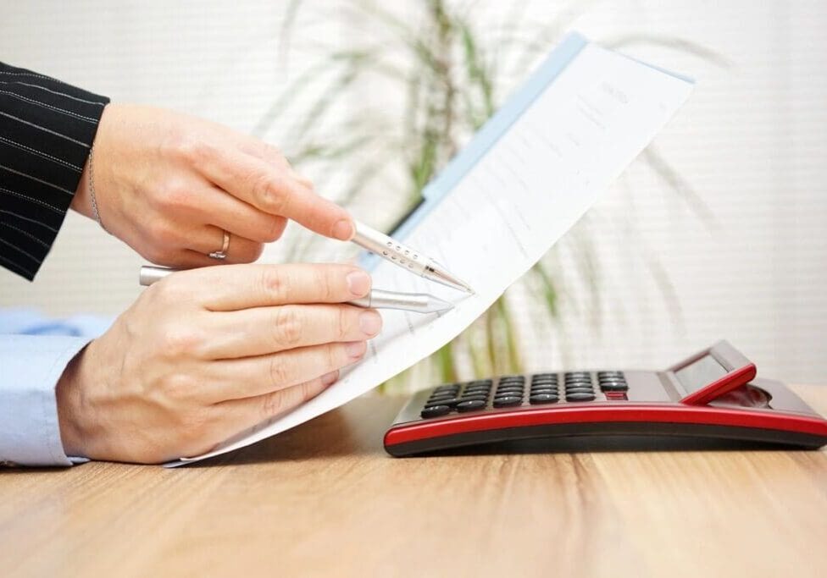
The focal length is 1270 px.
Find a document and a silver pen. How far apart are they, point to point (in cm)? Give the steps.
Document: pixel (507, 203), depth ≈ 58.2 cm
Silver pen: pixel (367, 300), depth ≈ 53.5 cm
Offset across the image ≈ 7.7 cm
Depth offset = 58.2 - 53.5 = 4.7 cm
Distance = √(offset across the image² + depth offset²) = √(7.7² + 4.7²) = 9.0 cm
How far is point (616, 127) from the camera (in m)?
0.55
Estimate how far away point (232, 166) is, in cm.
53.1
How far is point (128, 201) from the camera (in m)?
0.56
